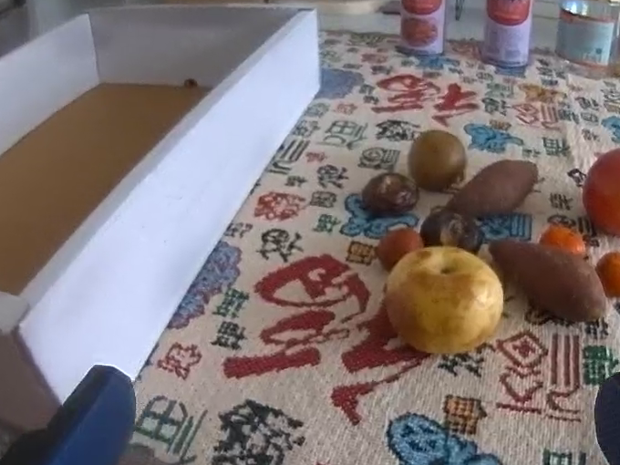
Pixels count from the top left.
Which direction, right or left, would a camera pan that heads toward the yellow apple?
right
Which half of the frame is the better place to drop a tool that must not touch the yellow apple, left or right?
left
